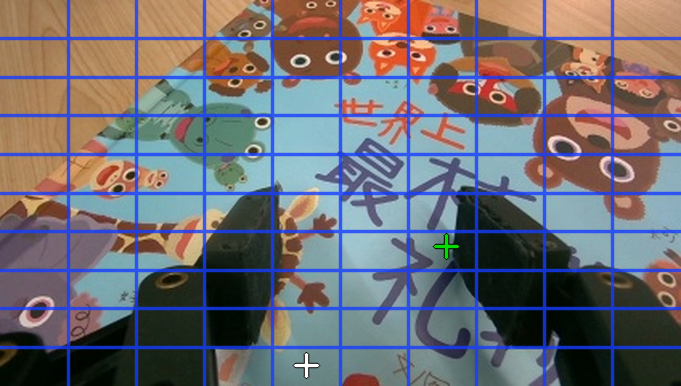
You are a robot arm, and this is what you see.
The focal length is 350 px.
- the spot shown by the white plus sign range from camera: 0.092 metres.
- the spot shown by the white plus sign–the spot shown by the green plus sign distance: 0.054 metres.
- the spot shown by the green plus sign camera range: 0.109 metres.
